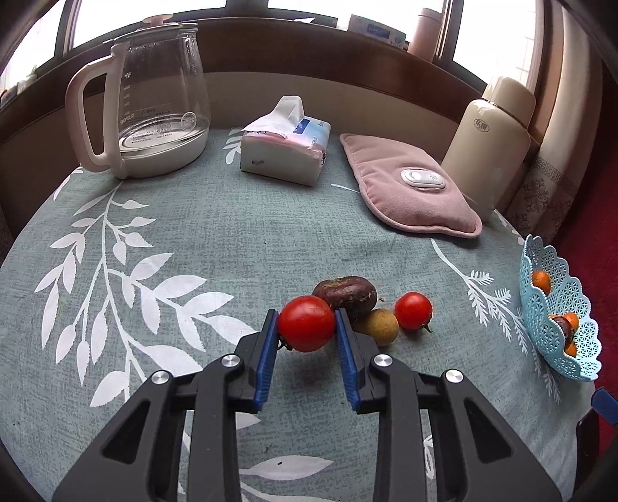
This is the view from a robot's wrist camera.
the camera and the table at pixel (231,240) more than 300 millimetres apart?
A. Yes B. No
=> B.
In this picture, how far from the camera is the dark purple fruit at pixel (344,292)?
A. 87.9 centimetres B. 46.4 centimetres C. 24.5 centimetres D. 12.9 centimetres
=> D.
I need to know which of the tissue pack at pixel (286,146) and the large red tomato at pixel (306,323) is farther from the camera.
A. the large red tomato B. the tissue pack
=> B.
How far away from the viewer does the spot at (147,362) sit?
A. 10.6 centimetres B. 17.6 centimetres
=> A.
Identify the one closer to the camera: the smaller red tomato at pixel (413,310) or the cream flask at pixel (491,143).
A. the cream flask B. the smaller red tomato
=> B.
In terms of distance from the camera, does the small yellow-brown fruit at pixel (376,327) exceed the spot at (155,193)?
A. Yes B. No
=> B.
